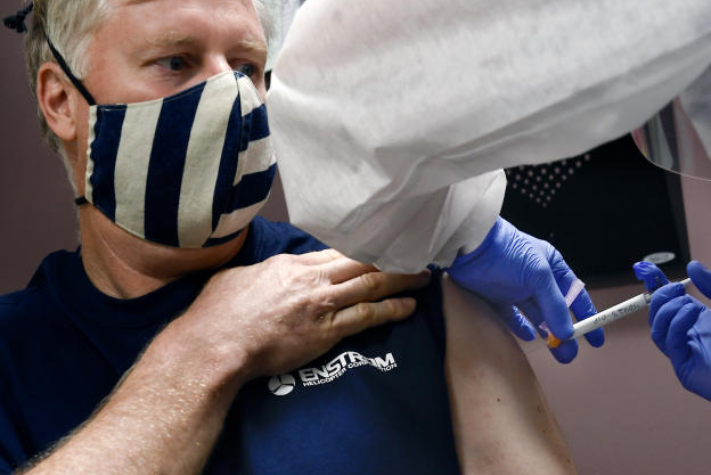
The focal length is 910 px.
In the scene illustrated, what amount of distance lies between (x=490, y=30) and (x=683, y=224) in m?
1.00

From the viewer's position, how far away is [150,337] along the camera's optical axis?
1.38 metres

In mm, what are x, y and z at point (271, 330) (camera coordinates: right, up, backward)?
(-115, -128, -1247)

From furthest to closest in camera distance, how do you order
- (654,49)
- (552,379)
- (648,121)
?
(552,379) → (648,121) → (654,49)

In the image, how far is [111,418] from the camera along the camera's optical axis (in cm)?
117

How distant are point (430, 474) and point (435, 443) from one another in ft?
0.16

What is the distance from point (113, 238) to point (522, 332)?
0.67 metres

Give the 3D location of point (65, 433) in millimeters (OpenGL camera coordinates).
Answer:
(-409, -277, -1285)

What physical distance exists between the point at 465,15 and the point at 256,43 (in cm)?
77

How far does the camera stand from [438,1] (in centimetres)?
76

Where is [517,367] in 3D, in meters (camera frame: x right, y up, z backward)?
(0.23, -0.19, -1.32)

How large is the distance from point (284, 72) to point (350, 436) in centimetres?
57

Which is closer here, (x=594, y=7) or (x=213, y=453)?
(x=594, y=7)

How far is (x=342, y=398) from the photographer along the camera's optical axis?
4.19 ft

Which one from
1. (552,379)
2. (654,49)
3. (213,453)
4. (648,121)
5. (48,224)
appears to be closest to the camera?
(654,49)

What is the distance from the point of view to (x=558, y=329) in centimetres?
124

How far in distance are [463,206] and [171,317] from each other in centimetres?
56

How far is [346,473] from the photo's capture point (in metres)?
1.21

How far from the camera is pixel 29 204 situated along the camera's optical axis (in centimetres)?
226

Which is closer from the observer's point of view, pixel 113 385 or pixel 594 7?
pixel 594 7

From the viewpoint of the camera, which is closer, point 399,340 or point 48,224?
point 399,340

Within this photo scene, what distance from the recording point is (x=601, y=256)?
167 centimetres

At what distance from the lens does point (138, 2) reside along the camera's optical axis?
142cm
